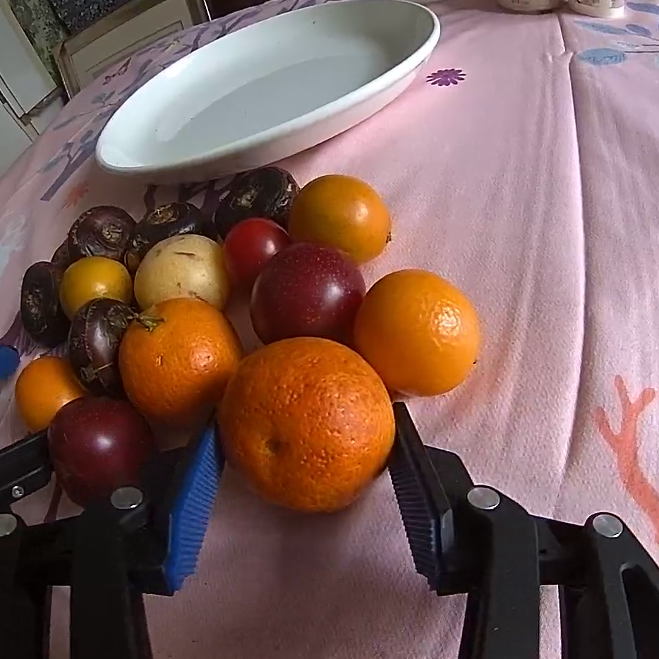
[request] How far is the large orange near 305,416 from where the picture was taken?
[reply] ~94mm
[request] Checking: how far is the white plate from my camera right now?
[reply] ~297mm
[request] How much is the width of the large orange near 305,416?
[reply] ~43mm
